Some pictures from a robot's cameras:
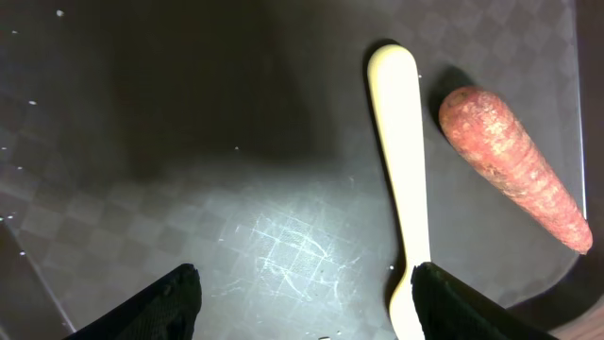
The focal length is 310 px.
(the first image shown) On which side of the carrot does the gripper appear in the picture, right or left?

left

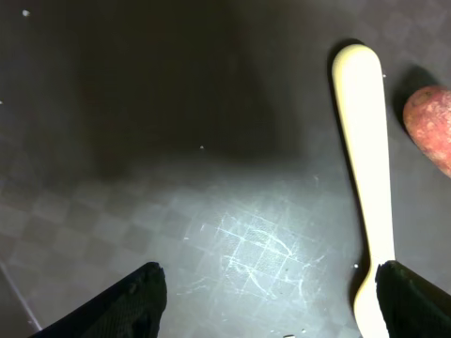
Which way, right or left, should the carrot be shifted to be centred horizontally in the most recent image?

left

